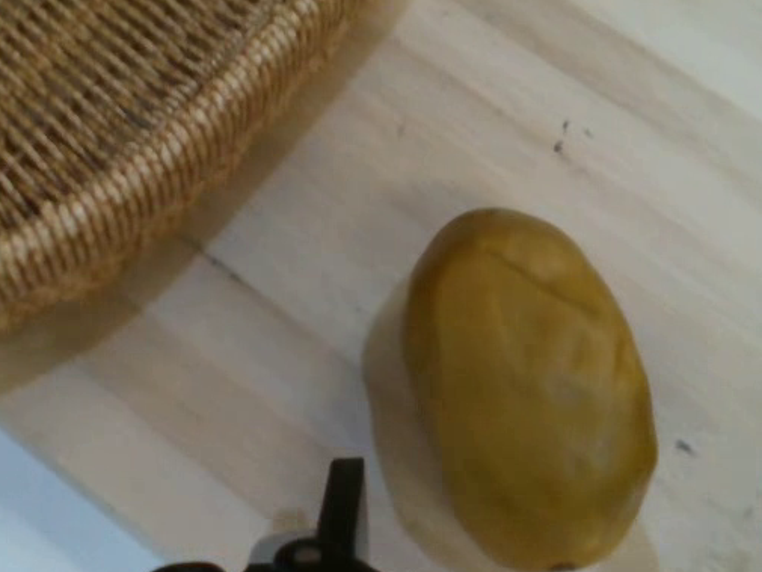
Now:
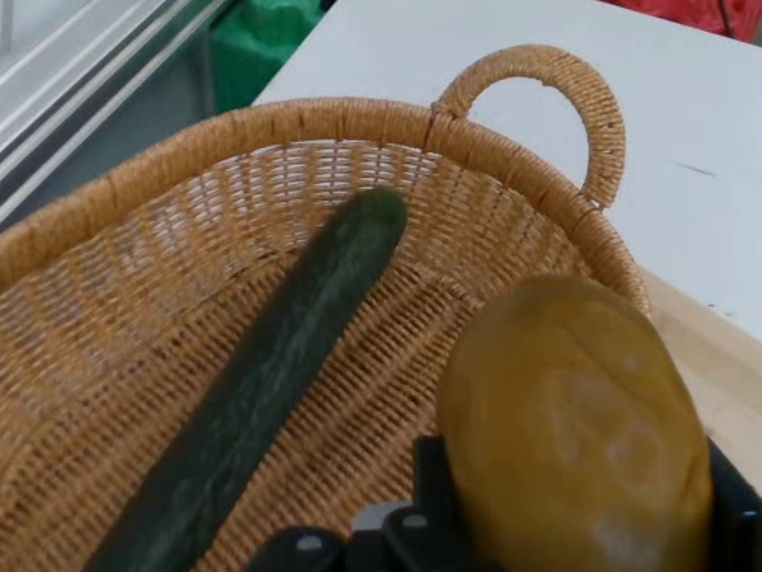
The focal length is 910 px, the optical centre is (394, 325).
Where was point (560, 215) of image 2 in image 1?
out of view
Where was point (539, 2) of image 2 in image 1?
out of view
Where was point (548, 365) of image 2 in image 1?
moved
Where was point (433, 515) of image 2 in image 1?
on the gripper
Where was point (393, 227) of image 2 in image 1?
out of view
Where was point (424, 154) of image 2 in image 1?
out of view
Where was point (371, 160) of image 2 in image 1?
out of view
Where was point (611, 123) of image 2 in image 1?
out of view
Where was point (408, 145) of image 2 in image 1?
out of view
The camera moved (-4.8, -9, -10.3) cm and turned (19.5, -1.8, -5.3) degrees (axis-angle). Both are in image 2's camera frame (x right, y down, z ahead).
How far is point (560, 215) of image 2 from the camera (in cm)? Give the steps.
Same point in image 1: out of view, so can't triangulate
Depth by eye: about 45.6 cm
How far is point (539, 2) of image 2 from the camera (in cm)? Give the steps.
Same point in image 1: out of view, so can't triangulate
Depth by eye: about 71.8 cm
